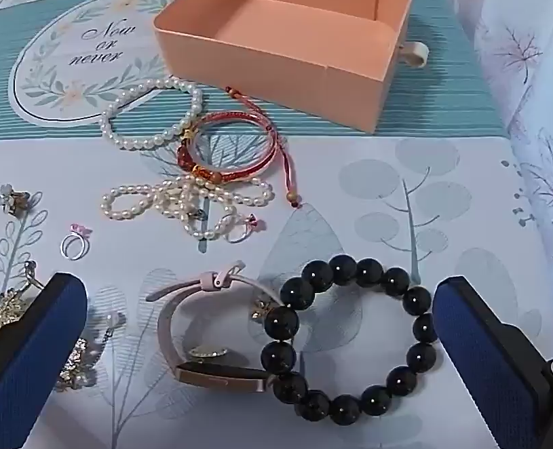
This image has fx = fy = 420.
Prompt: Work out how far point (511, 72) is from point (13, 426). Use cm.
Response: 66.2 centimetres.

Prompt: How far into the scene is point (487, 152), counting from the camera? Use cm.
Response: 25.8 centimetres.

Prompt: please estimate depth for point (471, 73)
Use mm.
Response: 296 millimetres.

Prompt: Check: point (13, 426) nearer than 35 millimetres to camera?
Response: No.

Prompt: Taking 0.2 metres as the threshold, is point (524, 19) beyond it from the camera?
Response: Yes.

